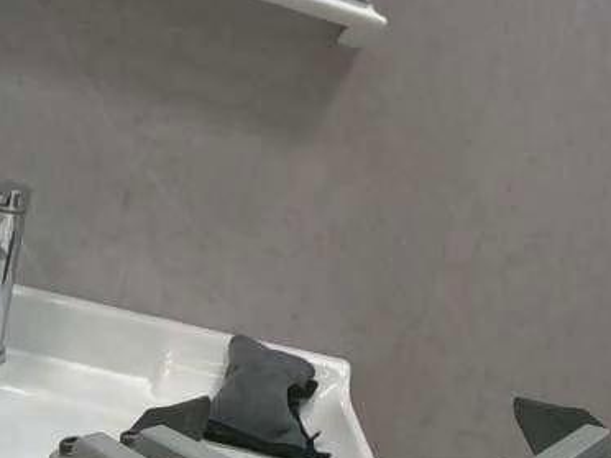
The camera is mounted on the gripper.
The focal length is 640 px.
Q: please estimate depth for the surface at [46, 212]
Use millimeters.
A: 730 millimeters
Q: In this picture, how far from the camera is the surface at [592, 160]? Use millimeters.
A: 783 millimeters
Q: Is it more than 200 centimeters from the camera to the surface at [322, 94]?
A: no
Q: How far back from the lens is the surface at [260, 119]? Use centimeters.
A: 74.0 centimeters
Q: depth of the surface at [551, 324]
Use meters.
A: 0.803 meters
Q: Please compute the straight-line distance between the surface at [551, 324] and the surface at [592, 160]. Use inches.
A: 8.4 inches
